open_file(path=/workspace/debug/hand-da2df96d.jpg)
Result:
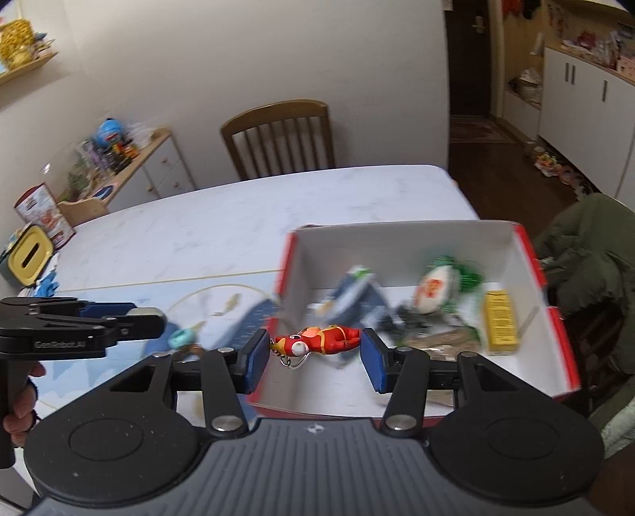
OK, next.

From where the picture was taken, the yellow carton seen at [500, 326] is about 11.3 inches away.
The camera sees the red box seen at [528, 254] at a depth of 10.3 inches.
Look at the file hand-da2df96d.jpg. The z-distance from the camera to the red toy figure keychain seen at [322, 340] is 5.2 inches.
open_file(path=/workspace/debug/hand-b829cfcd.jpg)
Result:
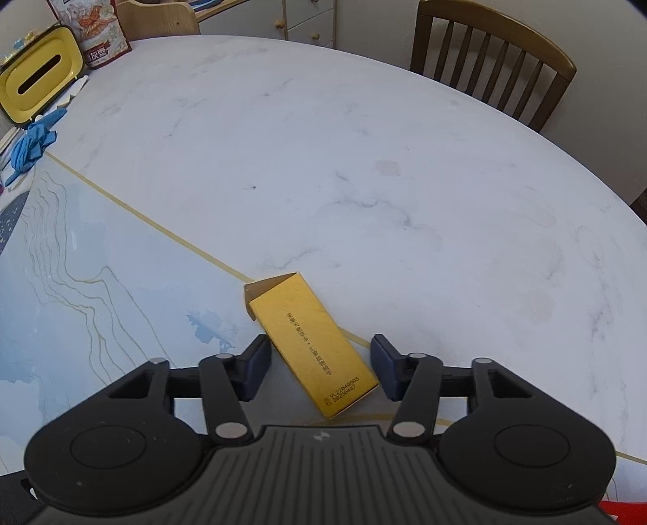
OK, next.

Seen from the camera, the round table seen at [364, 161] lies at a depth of 8.9 inches.
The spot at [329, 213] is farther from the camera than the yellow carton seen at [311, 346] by 2.7 inches.
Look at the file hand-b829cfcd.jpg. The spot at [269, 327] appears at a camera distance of 5.6 inches.
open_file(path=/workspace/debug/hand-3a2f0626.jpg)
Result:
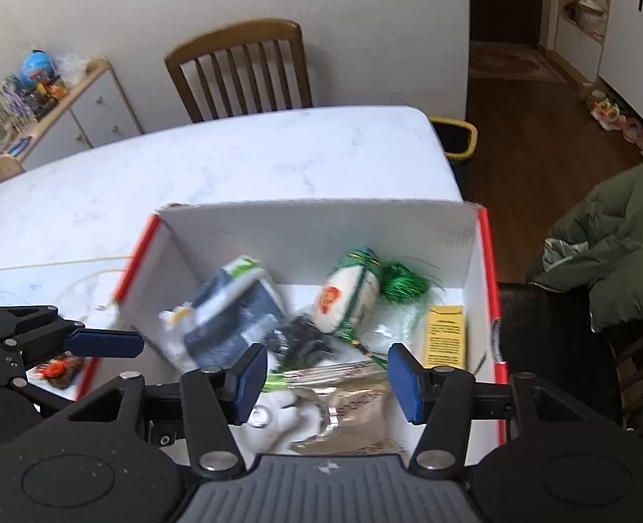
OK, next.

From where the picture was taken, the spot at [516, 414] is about 2.7 inches away.
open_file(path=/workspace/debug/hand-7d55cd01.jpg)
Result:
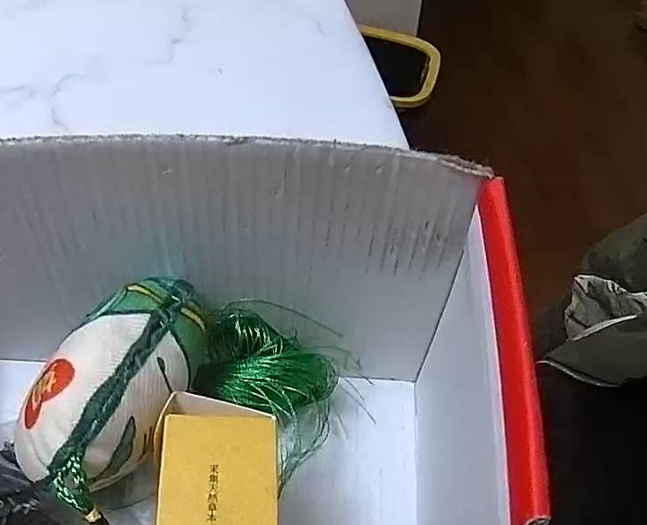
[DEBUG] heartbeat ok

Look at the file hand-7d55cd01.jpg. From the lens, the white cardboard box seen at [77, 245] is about 7.7 inches away.
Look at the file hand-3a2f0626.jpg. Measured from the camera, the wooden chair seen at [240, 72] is 42.8 inches away.
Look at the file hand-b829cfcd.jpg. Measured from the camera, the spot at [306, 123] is 9.8 inches away.
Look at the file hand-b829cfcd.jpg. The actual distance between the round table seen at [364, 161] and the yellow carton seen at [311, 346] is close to 6.1 inches.
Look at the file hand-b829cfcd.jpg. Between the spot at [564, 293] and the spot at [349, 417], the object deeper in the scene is the spot at [564, 293].
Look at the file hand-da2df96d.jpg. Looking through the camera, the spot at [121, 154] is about 39.9 inches away.
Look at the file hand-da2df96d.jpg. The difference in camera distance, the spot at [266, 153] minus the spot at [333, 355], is 33.4 inches.
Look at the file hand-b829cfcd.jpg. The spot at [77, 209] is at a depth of 8.5 inches.
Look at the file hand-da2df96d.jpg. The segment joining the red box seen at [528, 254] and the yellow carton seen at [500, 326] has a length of 3.4 inches.
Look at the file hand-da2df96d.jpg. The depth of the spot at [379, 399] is 11.5 inches.
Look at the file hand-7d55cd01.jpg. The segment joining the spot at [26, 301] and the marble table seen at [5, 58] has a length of 9.5 inches.
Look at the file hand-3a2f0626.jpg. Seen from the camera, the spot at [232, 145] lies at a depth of 21.3 inches.
